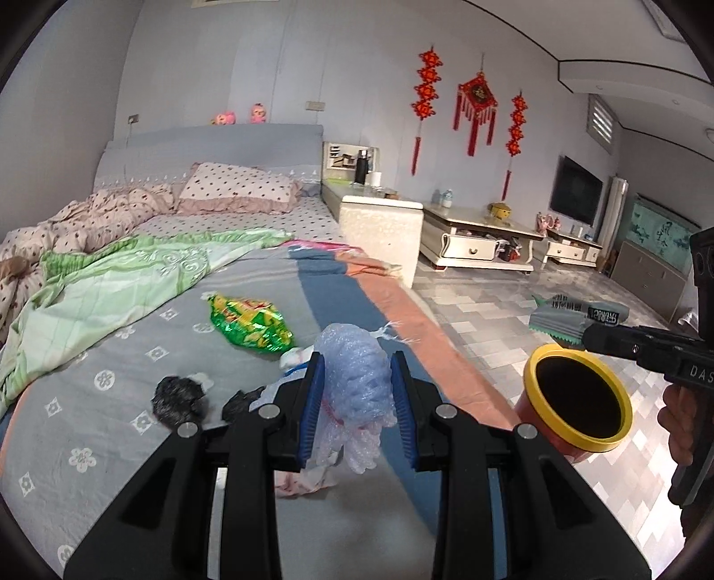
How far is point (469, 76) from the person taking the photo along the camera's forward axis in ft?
6.668

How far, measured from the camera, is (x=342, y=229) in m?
1.345

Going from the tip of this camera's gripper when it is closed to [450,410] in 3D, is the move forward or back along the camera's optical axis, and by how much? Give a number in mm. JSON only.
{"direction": "back", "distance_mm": 54}

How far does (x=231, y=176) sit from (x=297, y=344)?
5.008 feet

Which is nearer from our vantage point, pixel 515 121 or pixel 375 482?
pixel 375 482

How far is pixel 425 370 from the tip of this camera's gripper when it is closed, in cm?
32.8

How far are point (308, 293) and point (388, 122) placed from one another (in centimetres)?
221.2

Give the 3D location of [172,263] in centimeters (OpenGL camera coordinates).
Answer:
(-53.8, 7.5, -66.2)

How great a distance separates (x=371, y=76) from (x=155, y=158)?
1951 millimetres

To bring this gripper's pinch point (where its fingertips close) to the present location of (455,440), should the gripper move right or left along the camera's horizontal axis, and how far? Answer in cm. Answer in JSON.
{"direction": "right", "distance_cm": 2.7}

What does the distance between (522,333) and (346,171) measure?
69.14 inches

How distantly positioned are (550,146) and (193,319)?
409.6 centimetres

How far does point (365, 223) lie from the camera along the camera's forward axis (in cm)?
136.3

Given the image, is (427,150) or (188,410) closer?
(188,410)

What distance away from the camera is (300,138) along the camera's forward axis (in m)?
1.881

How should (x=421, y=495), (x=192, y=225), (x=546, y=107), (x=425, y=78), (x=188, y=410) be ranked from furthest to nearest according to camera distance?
(x=546, y=107) > (x=425, y=78) > (x=192, y=225) > (x=188, y=410) > (x=421, y=495)

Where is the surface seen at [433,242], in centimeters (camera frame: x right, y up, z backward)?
(64.2, 40.0, -226.4)

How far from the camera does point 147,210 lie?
122.2 cm

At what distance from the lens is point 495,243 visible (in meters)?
2.252

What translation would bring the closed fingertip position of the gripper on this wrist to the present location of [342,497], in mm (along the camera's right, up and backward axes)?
(-17, -187, -100)

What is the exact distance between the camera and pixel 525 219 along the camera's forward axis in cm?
305.5

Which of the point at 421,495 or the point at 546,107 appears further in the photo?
the point at 546,107

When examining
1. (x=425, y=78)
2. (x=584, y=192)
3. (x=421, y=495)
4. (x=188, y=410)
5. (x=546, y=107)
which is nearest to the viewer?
(x=421, y=495)

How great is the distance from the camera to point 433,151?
2.391 meters

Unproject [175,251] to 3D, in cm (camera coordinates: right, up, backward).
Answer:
(-58.1, 12.2, -72.7)

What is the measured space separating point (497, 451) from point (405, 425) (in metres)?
0.031

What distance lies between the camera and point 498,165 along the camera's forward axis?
261.0 centimetres
